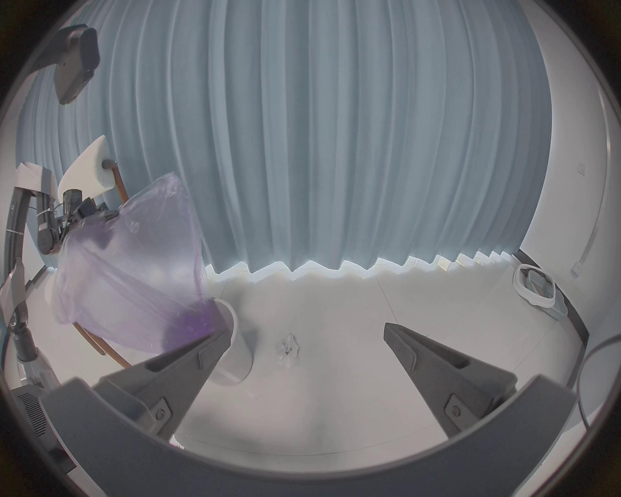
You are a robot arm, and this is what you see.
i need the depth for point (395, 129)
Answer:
~48.8cm
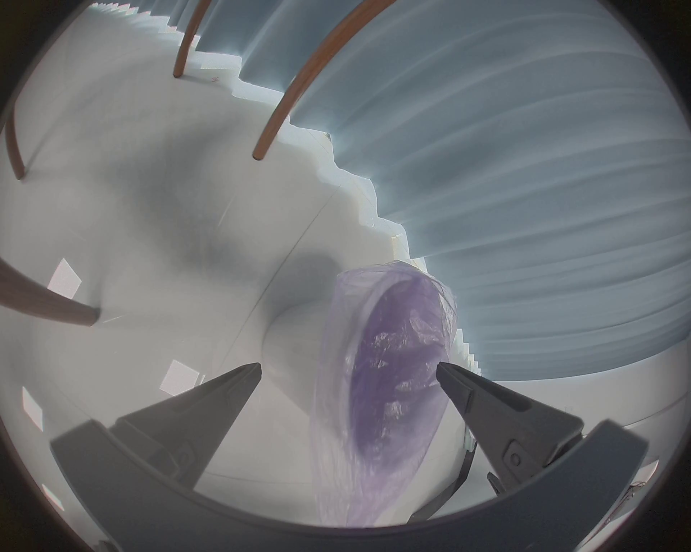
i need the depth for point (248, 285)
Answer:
~30.3cm
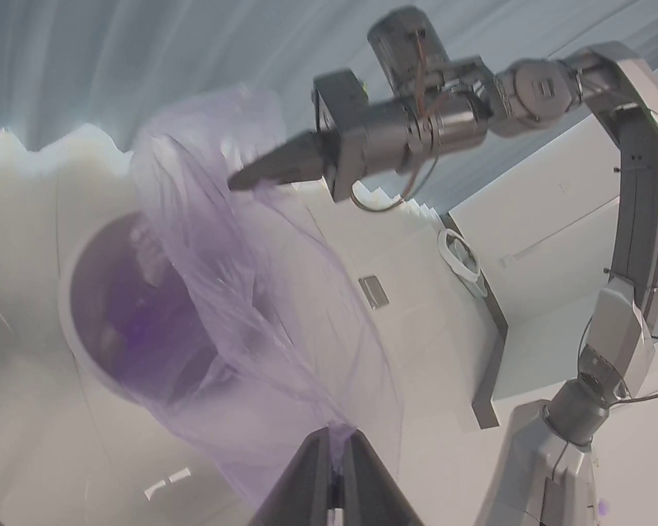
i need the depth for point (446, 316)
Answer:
~122.8cm
